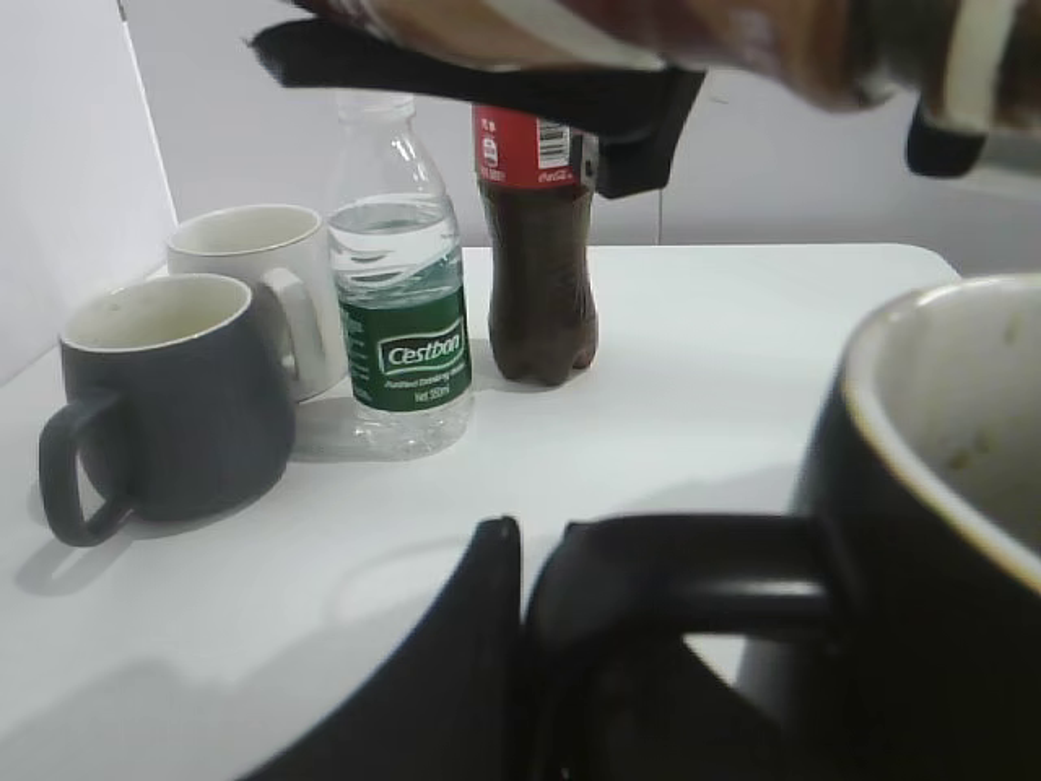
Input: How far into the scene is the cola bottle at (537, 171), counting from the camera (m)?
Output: 0.375
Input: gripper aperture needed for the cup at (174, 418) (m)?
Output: 0.096
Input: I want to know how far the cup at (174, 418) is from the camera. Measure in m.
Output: 0.315
